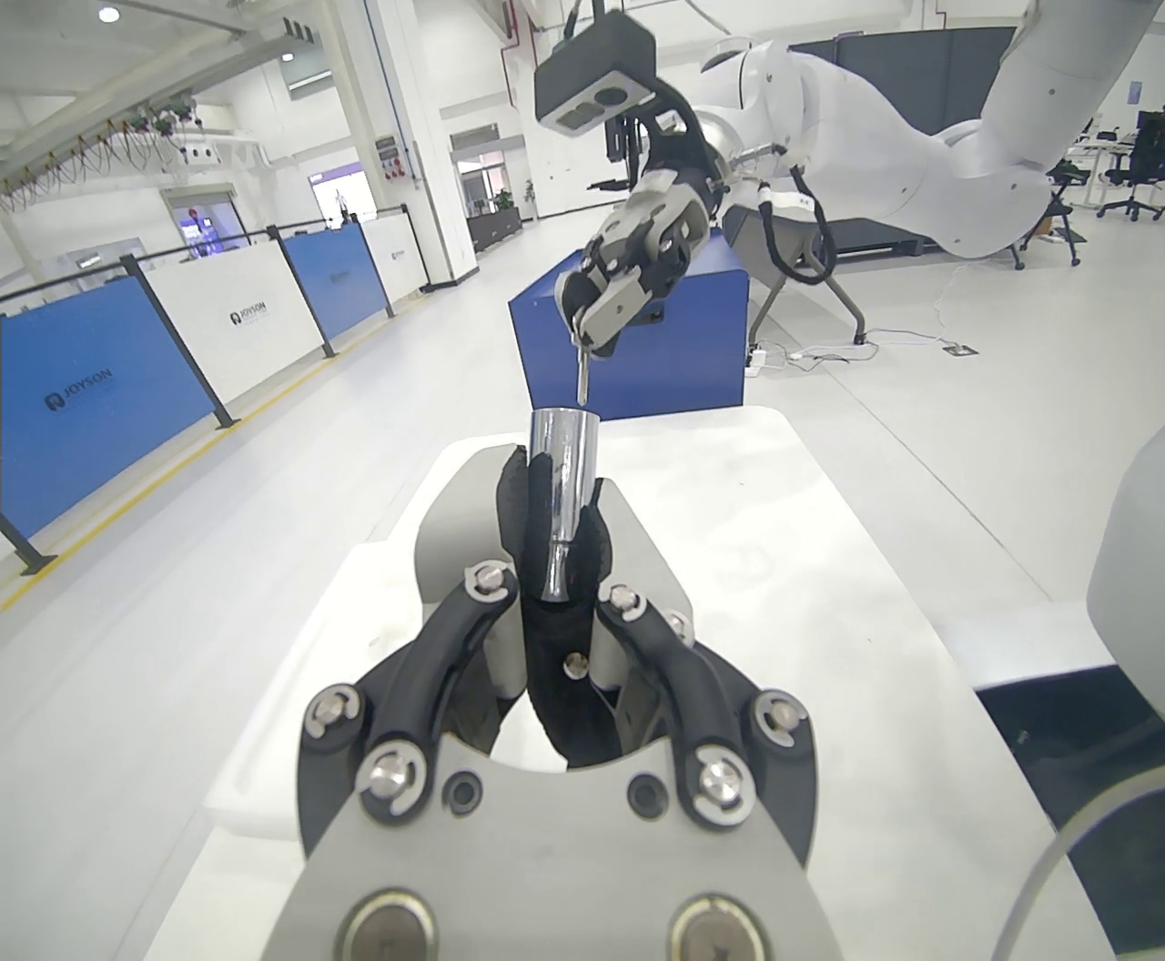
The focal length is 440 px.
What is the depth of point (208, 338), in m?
3.030
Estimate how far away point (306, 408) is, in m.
3.119
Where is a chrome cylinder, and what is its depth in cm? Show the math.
Position in the image: (564, 435)
Edges: (556, 601), (565, 408)
Apparent size = sqrt((565 - 556)**2 + (601 - 408)**2) = 193 px
Actual size ~ 5.3 cm
Distance from the camera = focal length * actual size / apparent size = 440 * 5.3 / 193 = 12.1 cm
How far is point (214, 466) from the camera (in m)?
2.554
